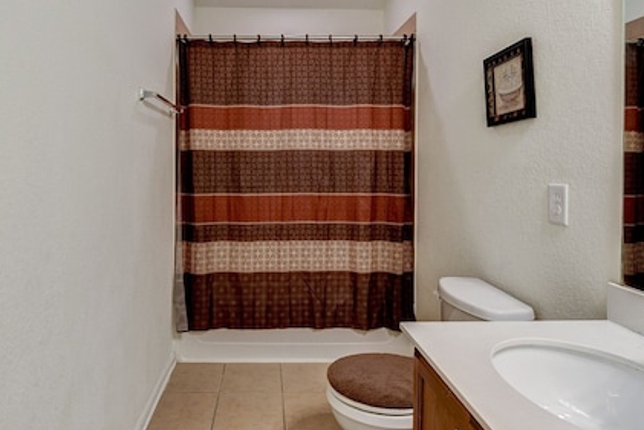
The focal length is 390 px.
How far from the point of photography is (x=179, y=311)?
2.28 metres

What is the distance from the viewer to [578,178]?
120cm

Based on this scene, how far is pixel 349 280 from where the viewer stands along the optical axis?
7.94ft

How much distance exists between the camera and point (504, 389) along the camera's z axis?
31.8 inches

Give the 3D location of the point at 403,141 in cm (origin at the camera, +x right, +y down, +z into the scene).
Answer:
(47, -45, 235)

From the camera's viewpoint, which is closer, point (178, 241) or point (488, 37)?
point (488, 37)

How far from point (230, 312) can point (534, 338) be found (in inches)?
67.3

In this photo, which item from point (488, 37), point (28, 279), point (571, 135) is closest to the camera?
point (28, 279)

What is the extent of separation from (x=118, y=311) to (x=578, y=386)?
1376mm

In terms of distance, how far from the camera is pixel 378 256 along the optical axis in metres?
2.42

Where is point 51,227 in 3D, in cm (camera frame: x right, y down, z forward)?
(-67, 3, 89)

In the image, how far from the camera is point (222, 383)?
215cm

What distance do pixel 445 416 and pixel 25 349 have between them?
917mm

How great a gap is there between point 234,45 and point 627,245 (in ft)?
6.52

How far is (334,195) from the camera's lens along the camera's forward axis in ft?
7.70

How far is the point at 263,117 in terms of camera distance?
2.24 metres

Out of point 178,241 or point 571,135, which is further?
point 178,241

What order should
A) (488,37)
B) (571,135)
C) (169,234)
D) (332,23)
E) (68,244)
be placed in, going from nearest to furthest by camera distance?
(68,244)
(571,135)
(488,37)
(169,234)
(332,23)

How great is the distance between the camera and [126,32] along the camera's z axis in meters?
1.33

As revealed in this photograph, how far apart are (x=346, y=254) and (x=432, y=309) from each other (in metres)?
0.54

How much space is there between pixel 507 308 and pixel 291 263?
1.27 metres

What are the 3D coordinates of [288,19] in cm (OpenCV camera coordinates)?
(-26, -148, 276)
